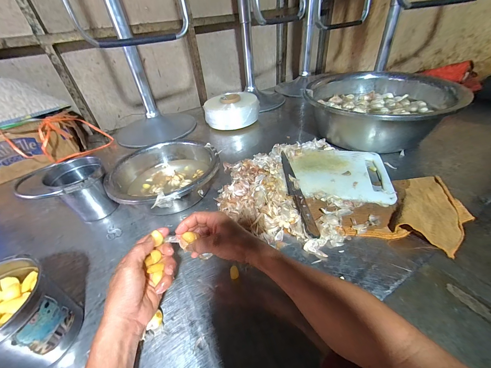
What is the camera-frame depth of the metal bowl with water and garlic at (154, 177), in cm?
59.5
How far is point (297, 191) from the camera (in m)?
0.567
